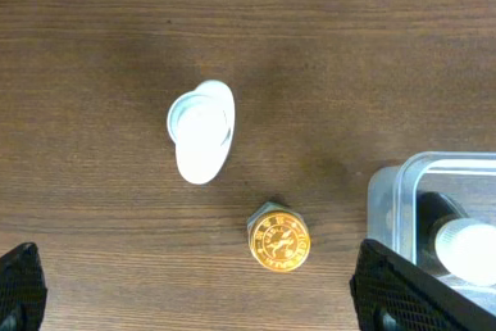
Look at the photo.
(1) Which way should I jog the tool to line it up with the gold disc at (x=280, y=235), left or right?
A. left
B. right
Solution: B
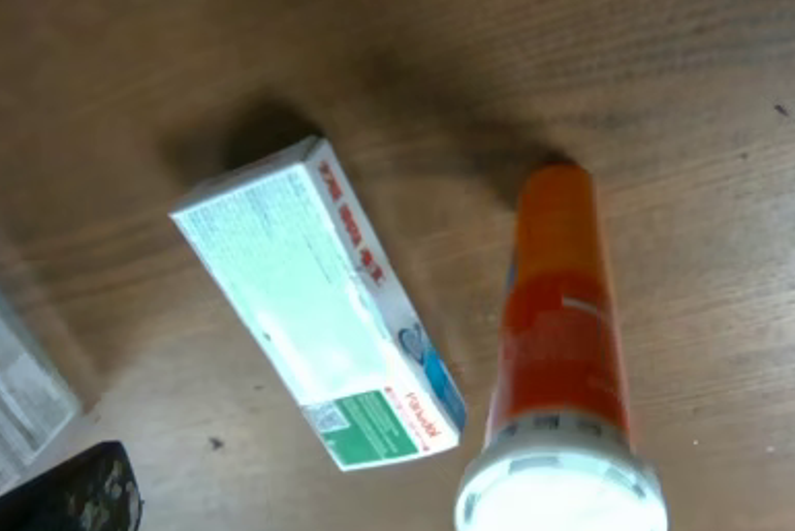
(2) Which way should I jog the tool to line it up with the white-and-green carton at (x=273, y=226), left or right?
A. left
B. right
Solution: A
